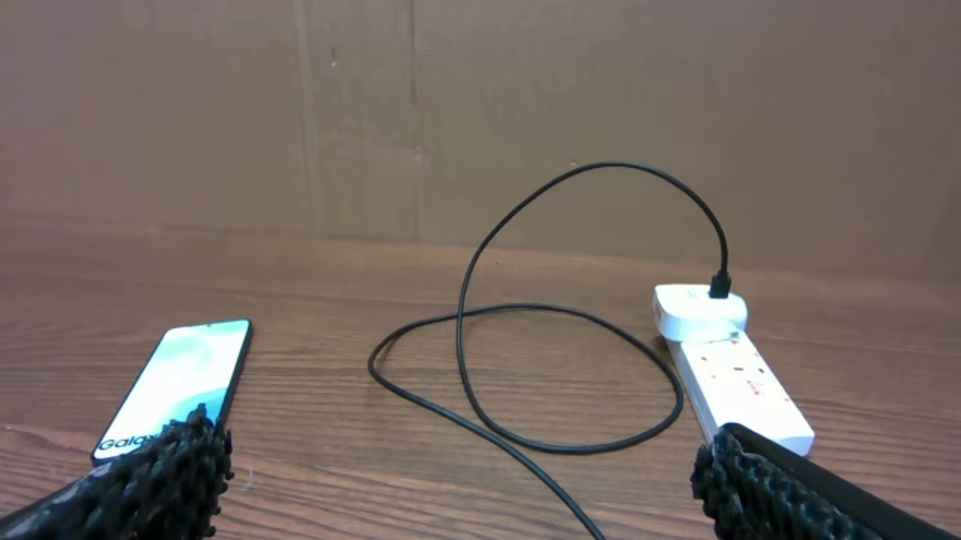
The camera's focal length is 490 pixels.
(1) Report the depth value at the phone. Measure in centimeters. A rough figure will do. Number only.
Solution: 38
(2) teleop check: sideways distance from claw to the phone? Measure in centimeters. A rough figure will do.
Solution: 23 left
